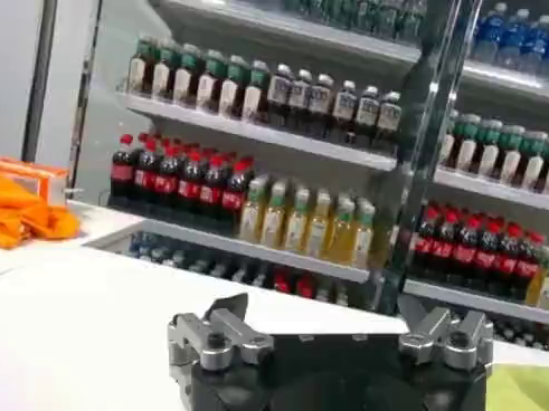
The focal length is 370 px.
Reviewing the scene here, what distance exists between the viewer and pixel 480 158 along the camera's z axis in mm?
1142

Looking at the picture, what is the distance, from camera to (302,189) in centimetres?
121.2

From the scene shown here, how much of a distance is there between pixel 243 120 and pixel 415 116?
523 millimetres

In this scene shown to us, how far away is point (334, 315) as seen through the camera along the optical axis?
0.600 m

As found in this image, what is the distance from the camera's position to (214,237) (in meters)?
1.156

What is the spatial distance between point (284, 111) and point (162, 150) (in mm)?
408

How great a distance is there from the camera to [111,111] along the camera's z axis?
1246 millimetres

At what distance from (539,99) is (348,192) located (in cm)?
71.8

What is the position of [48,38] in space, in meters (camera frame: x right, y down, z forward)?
(-1.036, -0.770, 1.787)

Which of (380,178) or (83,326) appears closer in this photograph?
(83,326)

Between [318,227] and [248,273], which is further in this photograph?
[248,273]

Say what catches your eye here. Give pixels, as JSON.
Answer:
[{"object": "green shirt", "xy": [538, 389]}]

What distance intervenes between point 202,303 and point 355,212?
75.2cm

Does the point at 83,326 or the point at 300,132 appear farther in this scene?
the point at 300,132

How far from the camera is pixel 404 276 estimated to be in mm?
1062

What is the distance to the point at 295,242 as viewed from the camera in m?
1.168

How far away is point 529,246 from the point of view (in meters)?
1.125

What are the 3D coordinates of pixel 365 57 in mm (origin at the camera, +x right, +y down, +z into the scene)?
(296, -483, 1186)
